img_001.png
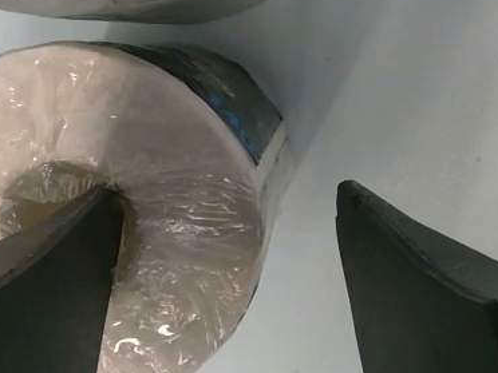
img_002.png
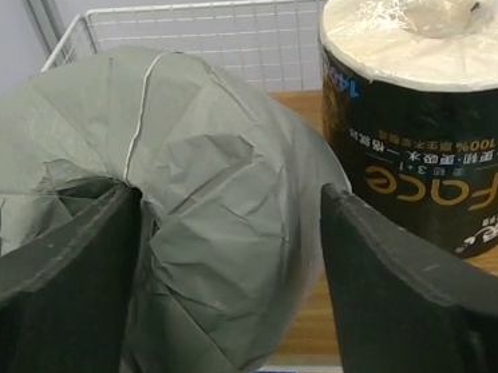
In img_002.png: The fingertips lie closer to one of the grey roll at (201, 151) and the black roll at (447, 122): the grey roll.
